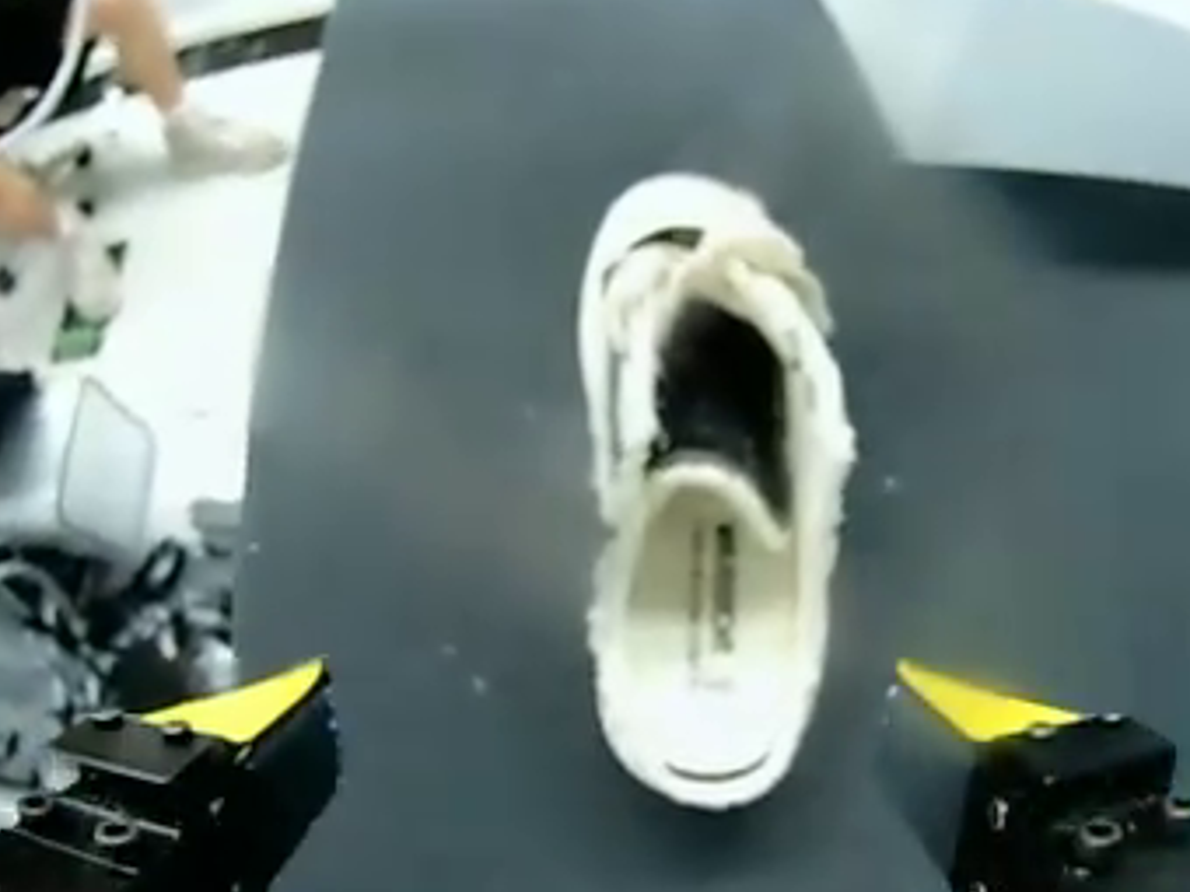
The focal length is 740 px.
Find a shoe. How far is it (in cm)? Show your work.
Location: (712, 379)
Opposite edges: (598, 495), (843, 486)
Span in the image = √((843 - 598)² + (495 - 486)²) = 245 px
Actual span ≈ 8.1 cm
Depth = focal length · actual span / span in the image = 740 · 8.1 / 245 = 24.5 cm
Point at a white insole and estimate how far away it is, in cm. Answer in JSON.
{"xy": [705, 687], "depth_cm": 24.7}
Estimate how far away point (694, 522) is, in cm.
27.4
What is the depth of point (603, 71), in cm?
42.2
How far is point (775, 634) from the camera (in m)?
0.254
